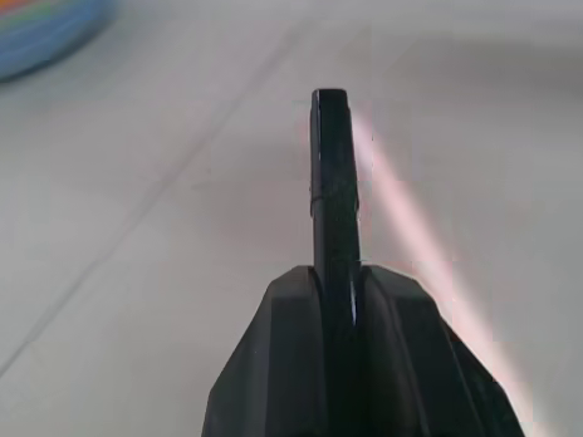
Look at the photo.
1. Tell which is farther away: pixel (215,96) or pixel (415,181).
Pixel (215,96).
2. Is the distance from the camera to pixel (372,299) greater than the distance to pixel (436,274)?
No.
3. Using depth, how far is pixel (295,280) from pixel (322,60)?
About 10.2 inches.
4. How far off is pixel (436,274) from pixel (415,181)?
About 2.1 inches.
5. Tell me the distance between the camera and pixel (83,261).
About 9.3 inches.
